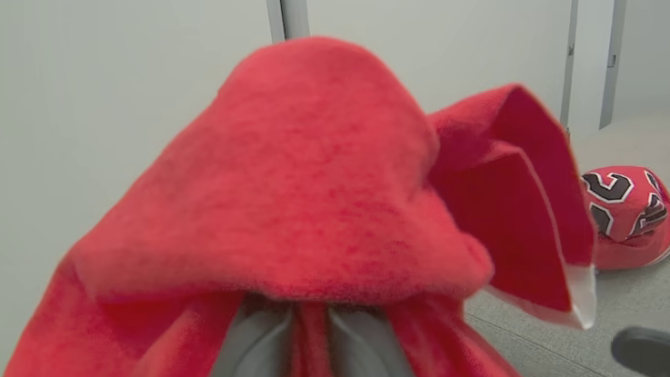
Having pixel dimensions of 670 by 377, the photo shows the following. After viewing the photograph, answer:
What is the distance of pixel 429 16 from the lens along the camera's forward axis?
0.957 m

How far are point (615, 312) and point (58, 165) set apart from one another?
0.641 meters

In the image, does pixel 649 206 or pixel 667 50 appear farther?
pixel 667 50

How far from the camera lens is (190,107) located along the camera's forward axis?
0.637 m

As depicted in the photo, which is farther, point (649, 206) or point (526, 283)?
point (649, 206)

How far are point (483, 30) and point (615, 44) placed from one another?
0.479 metres

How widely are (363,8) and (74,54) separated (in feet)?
1.635

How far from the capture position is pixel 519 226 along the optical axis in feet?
0.389

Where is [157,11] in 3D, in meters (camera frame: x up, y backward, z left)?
(0.231, -0.584, 0.230)

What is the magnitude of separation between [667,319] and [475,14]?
84.5 cm

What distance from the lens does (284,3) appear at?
730 millimetres

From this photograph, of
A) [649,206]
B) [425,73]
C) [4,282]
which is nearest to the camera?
[649,206]

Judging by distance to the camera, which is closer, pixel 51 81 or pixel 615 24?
pixel 51 81

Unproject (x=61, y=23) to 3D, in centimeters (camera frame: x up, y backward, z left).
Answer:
(19.2, -51.0, 31.6)

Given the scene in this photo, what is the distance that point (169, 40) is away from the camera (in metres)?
0.601

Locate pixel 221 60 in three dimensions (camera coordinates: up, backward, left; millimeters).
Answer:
(187, -658, 166)

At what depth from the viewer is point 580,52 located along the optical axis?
138.6cm

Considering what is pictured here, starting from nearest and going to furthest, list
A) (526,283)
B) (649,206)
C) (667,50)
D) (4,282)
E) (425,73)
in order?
(526,283) < (649,206) < (4,282) < (425,73) < (667,50)

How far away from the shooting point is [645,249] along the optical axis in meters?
0.449

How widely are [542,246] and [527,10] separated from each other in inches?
50.93

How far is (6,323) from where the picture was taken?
518 mm

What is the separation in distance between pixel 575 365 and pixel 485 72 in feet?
2.887

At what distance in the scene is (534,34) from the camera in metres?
1.277
